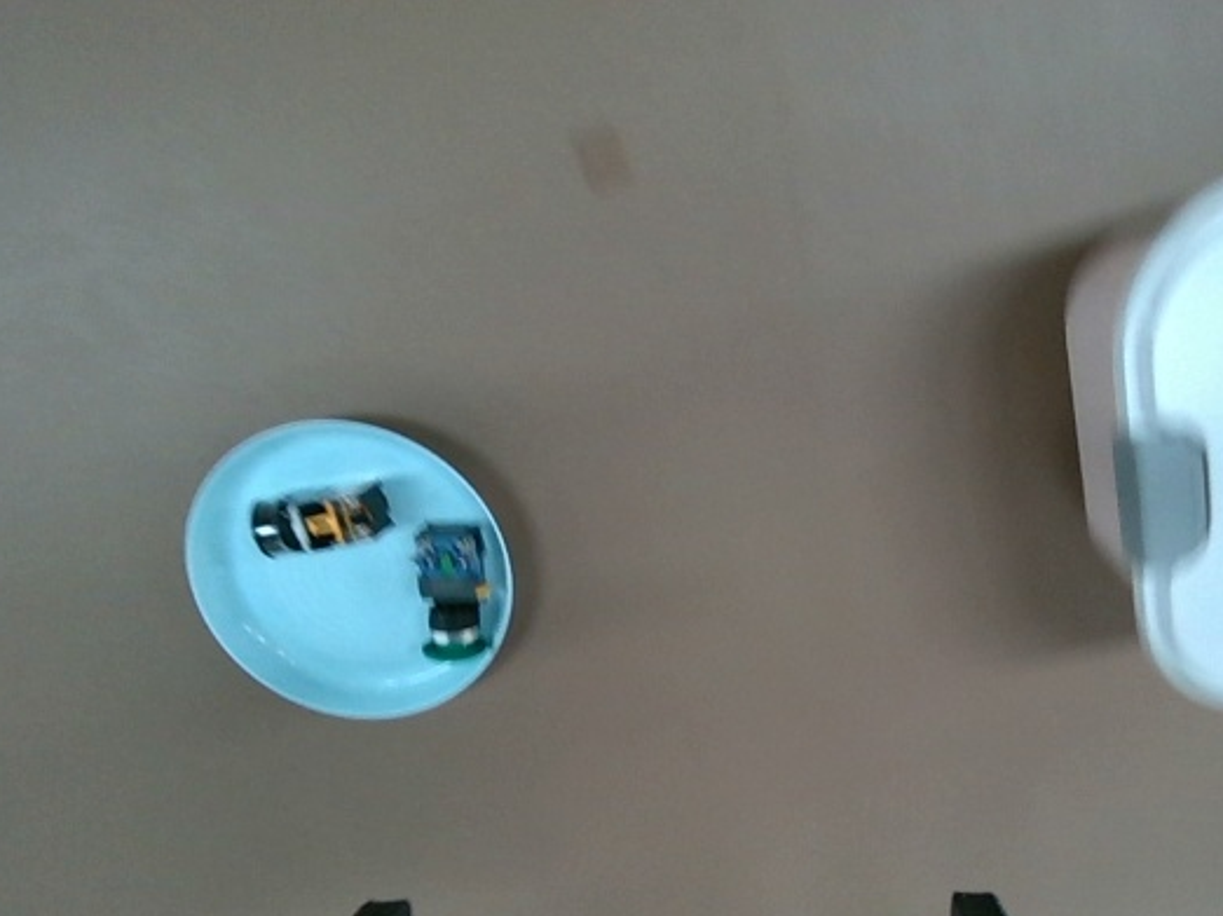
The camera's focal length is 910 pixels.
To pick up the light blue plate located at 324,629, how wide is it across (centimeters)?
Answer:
18.8 centimeters
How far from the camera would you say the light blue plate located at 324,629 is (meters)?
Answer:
0.560 meters
